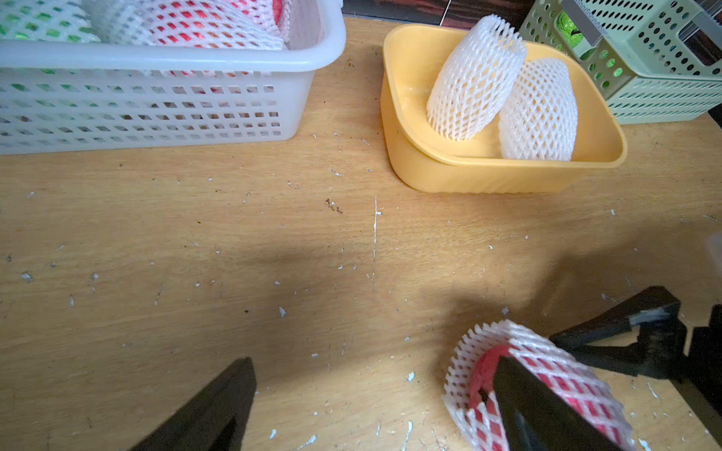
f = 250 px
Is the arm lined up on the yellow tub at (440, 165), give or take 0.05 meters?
No.
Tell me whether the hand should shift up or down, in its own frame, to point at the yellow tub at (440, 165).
up
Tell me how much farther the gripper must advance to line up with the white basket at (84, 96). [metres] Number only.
0.103
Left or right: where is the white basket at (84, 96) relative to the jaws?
left
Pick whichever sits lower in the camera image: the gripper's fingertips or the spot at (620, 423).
The spot at (620, 423).
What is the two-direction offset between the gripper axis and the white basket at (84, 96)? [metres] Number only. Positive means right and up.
[-0.168, 0.086]
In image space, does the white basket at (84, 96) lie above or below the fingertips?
Above.
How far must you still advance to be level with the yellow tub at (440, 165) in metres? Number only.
0.140
